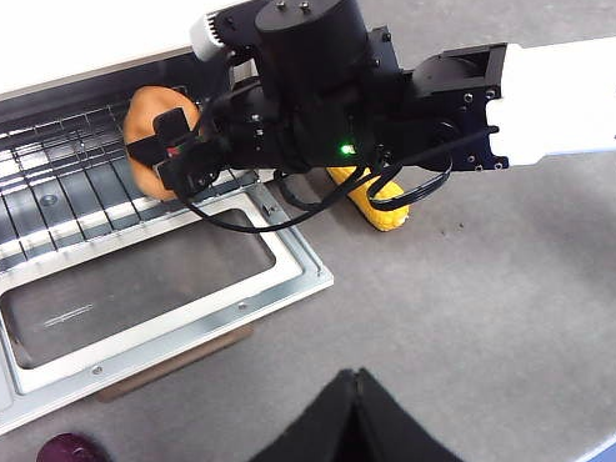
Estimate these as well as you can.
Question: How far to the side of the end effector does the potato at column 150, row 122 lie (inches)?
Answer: left 6.6 inches

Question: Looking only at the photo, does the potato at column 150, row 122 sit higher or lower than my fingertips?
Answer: higher

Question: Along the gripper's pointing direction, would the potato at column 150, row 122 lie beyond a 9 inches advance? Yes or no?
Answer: yes

